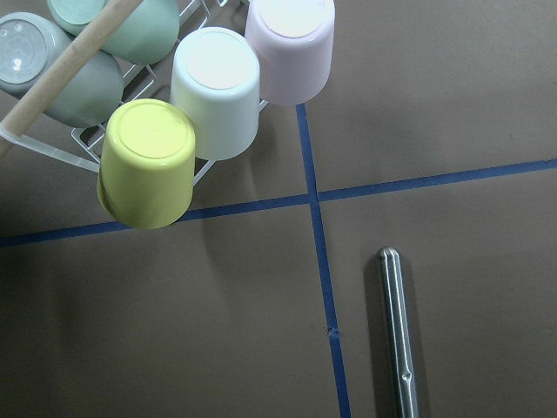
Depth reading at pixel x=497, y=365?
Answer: 0.387 m.
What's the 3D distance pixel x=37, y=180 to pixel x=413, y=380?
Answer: Looks like 0.426 m.
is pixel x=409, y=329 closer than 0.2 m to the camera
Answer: No.
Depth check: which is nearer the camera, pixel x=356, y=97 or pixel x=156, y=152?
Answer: The closer one is pixel x=156, y=152.
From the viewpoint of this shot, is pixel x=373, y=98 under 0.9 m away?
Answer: Yes.
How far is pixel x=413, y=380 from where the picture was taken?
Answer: 0.374 m.
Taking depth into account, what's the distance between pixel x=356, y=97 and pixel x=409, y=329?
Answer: Around 0.237 m, point to point.
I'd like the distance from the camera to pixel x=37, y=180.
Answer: I'd say 0.426 m.
